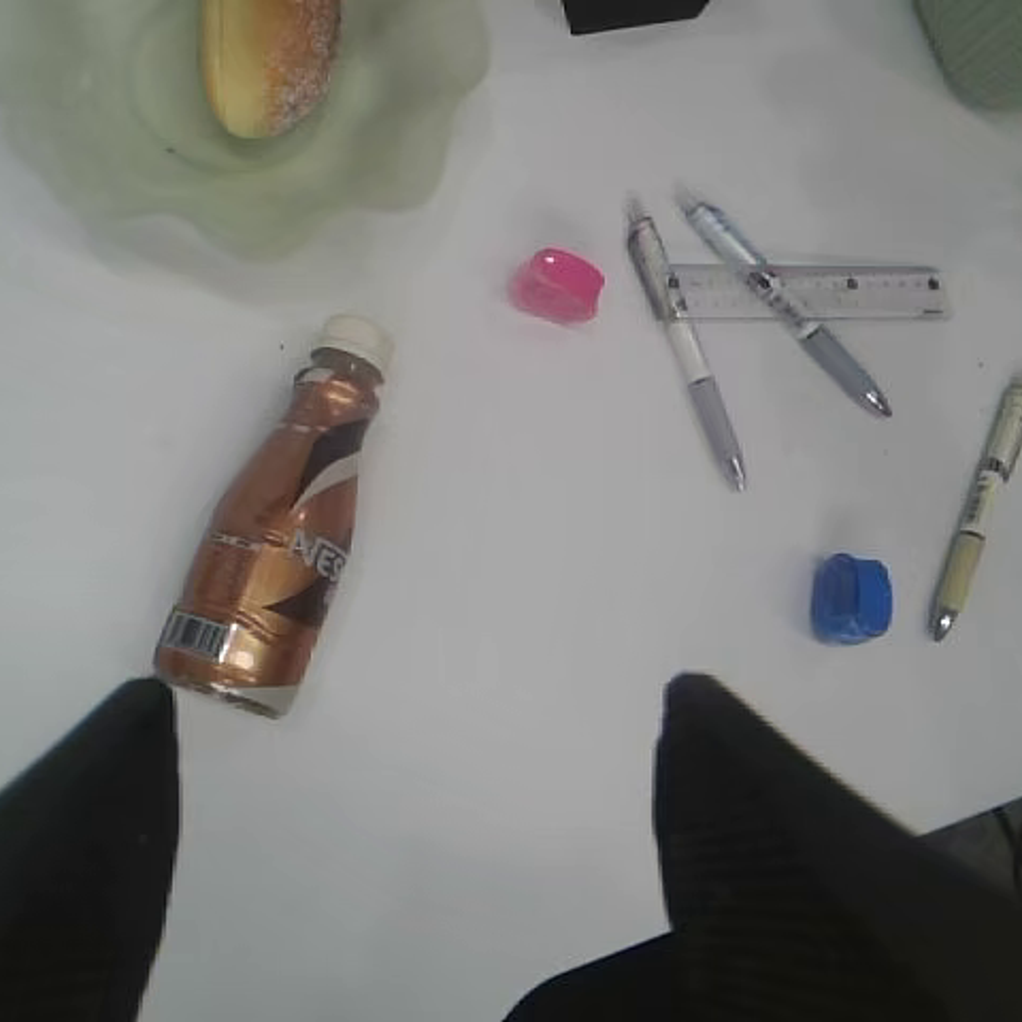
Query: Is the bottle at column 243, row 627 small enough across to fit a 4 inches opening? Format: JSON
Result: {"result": true}
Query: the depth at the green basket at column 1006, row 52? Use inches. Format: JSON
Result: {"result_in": 20.5}
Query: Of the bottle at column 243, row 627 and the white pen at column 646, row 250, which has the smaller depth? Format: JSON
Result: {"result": "bottle"}
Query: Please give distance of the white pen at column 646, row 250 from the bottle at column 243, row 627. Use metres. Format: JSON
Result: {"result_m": 0.266}
